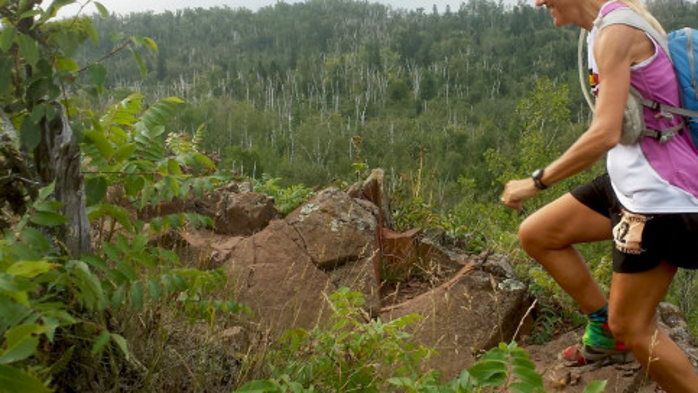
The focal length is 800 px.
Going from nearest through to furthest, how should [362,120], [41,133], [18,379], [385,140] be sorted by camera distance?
[18,379], [41,133], [385,140], [362,120]

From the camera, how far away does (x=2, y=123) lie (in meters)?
2.34

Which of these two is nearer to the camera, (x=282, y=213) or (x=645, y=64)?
(x=645, y=64)

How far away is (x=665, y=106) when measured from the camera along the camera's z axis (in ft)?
8.26

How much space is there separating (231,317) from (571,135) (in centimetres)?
5130

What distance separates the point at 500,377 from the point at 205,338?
4.23 ft

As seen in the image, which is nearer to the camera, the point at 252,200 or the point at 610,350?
the point at 610,350

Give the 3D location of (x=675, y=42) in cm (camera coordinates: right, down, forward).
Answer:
(109, -51, 259)

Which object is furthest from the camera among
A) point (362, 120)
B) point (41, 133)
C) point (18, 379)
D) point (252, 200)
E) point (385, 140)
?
point (362, 120)

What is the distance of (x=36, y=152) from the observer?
243 centimetres

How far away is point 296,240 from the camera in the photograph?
4299 millimetres

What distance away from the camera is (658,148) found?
2.51m

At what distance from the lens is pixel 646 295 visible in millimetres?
2594

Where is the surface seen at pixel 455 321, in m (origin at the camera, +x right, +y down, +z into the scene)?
(0.50, 0.58, 3.74)

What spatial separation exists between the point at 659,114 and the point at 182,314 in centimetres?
178

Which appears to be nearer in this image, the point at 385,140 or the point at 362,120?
the point at 385,140

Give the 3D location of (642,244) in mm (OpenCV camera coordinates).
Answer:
(934, 156, 2496)

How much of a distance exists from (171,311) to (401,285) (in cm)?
181

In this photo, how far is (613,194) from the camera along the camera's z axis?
2.81 metres

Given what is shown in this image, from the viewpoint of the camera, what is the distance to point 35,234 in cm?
194

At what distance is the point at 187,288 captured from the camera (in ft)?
8.30

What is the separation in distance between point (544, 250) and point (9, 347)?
2.05 m

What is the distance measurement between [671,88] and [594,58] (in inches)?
11.0
